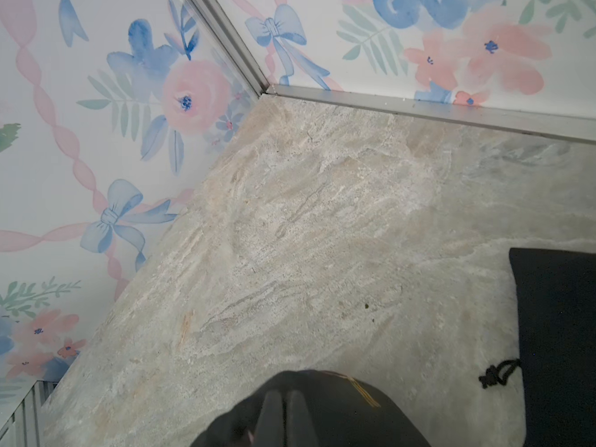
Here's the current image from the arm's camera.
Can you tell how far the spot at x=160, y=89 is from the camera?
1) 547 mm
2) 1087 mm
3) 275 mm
1
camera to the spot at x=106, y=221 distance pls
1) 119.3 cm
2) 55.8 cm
2
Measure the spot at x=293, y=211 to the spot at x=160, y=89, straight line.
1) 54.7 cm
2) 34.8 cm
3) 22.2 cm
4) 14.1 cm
2
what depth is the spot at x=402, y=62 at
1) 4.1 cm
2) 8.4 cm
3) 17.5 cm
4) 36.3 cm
4
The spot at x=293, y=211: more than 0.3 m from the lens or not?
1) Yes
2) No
1
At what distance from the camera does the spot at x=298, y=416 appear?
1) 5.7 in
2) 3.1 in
2
